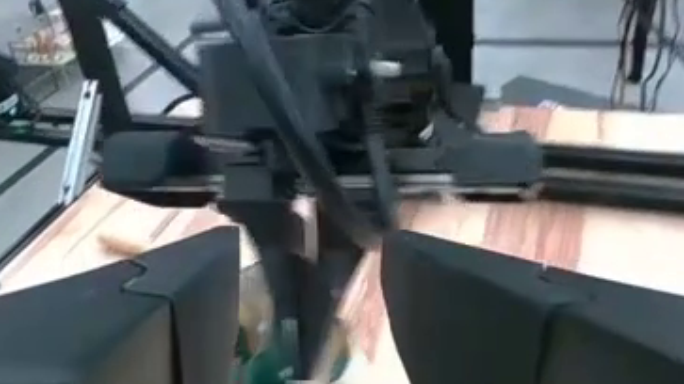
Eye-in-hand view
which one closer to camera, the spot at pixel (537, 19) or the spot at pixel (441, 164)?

The spot at pixel (441, 164).

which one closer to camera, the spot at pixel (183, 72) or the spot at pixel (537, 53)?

The spot at pixel (183, 72).

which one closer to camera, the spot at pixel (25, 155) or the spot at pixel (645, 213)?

The spot at pixel (645, 213).

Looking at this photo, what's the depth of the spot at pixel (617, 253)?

Approx. 54.4 centimetres.

